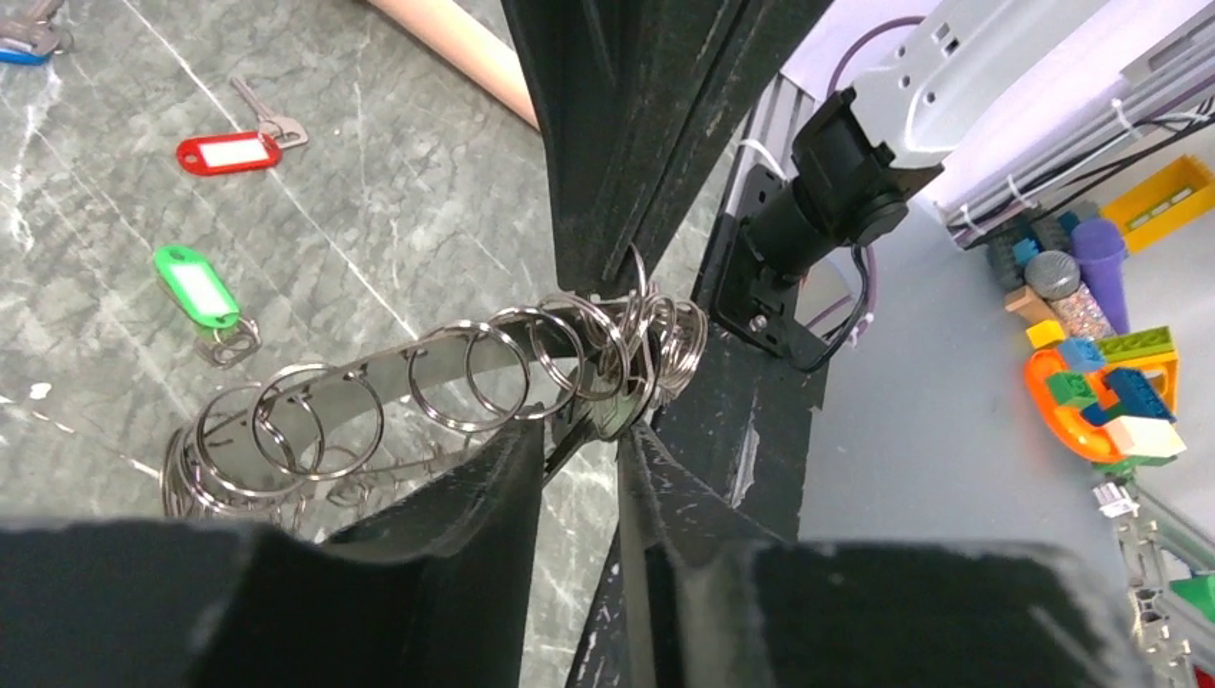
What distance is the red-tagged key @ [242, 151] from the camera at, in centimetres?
32.9 cm.

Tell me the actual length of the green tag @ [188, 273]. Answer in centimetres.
4.9 cm.

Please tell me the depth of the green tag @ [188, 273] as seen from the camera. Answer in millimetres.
284 mm.

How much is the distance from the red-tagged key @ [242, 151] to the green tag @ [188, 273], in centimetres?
8.4 cm.

